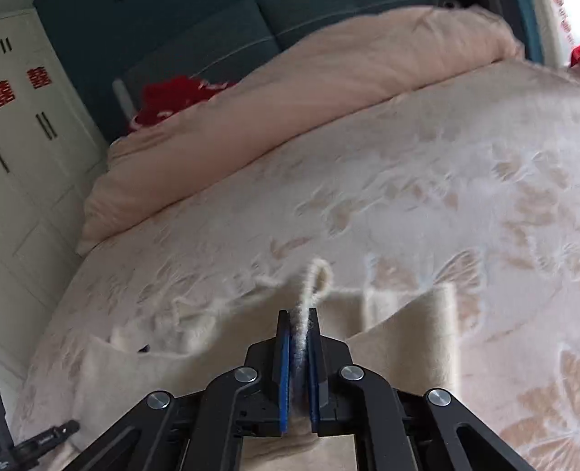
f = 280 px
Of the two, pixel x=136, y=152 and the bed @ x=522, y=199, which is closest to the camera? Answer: bed @ x=522, y=199
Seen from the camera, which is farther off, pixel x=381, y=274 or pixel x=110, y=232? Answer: pixel x=110, y=232
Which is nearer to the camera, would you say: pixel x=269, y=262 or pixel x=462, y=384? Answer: pixel x=462, y=384
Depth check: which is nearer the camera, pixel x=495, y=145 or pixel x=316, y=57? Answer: pixel x=495, y=145
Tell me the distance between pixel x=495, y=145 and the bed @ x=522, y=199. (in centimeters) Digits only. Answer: 14.0
